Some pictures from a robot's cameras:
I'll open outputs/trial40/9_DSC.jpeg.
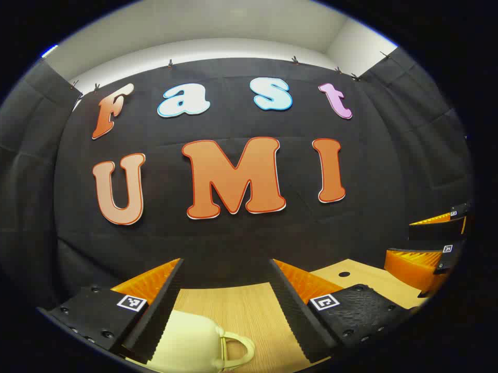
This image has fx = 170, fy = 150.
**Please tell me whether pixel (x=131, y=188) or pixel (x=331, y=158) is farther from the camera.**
pixel (x=331, y=158)

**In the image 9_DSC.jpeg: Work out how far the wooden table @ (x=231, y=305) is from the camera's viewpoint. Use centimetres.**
49.8 cm

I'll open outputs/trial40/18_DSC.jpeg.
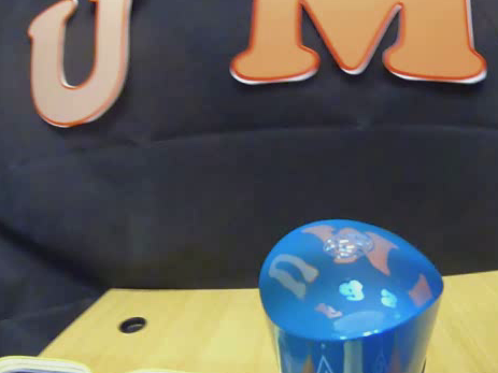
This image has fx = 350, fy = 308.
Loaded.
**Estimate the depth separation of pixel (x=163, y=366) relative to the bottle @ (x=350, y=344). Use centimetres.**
39.0 cm

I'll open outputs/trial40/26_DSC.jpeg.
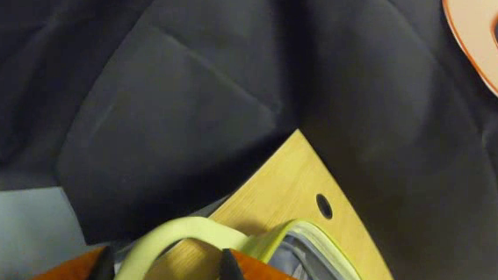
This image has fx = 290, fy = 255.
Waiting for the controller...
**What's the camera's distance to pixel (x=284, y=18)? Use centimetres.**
54.5 cm

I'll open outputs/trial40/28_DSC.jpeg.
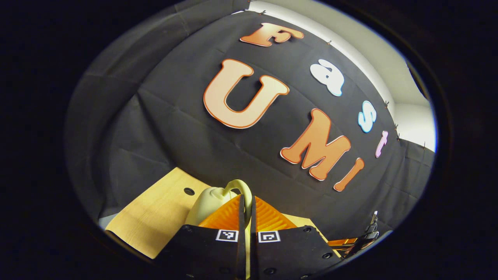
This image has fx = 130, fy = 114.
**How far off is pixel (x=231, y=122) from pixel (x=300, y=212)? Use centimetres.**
92.2 cm

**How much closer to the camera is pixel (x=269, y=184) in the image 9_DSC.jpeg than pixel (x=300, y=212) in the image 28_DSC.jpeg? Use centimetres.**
16.2 cm

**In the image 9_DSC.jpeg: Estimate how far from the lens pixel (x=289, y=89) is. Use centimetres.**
66.1 cm

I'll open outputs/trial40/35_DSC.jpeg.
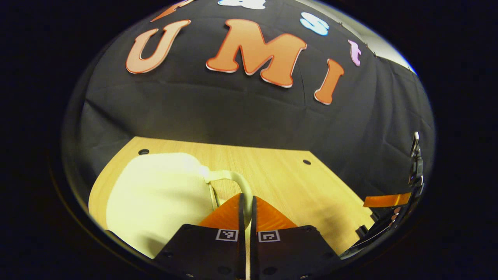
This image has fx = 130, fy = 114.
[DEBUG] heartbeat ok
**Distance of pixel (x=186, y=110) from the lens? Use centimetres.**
50.0 cm

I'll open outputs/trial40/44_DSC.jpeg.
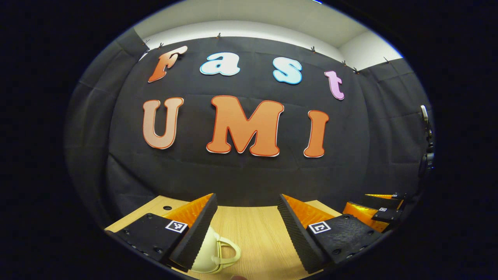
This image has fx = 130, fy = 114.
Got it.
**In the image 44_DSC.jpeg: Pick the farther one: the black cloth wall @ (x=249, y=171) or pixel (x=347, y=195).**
pixel (x=347, y=195)

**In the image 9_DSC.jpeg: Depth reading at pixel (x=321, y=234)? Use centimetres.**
67.0 cm

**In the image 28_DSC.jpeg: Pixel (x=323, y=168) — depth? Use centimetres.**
63.2 cm

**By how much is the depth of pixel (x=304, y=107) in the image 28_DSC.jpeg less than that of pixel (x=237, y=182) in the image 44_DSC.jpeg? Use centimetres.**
10.2 cm

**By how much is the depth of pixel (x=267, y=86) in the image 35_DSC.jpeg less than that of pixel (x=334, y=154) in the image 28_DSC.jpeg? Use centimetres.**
11.4 cm

